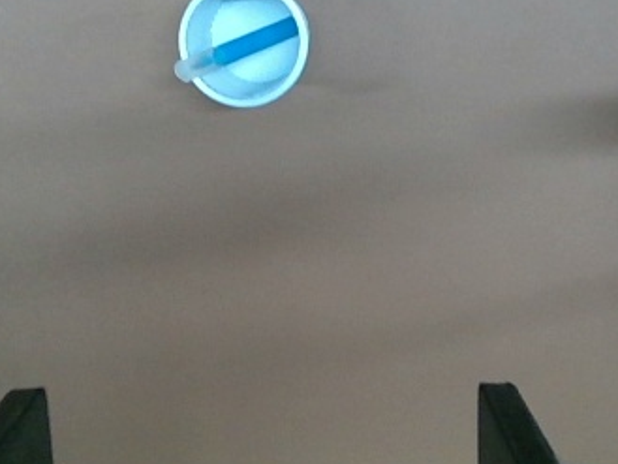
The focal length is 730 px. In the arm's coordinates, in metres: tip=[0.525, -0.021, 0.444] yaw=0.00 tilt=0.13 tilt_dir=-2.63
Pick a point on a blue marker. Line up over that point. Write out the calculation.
Blue marker: pixel (280, 30)
Where the gripper would land: (355, 107)
Gap right in the picture ≈ -0.059 m
Gap up in the picture ≈ 0.064 m
Picture right, in the arm's axes = (cos(yaw), sin(yaw)) = (cos(0.00), sin(0.00)) = (1.000, 0.000)
Picture up, in the arm's axes = (-sin(yaw), cos(yaw)) = (0.000, 1.000)
Move = gap right × picture right + gap up × picture up = -0.059 × (1.000, 0.000) + 0.064 × (0.000, 1.000) = (-0.059, 0.064) m
Target = tip + move = (0.525, -0.021) + (-0.059, 0.064) = (0.466, 0.043) m
Distance to move = √((-0.059)² + 0.064²) = 0.087 m
Lined up to begin with (within 0.02 m)? 0.087 ≥ 0.02, so no
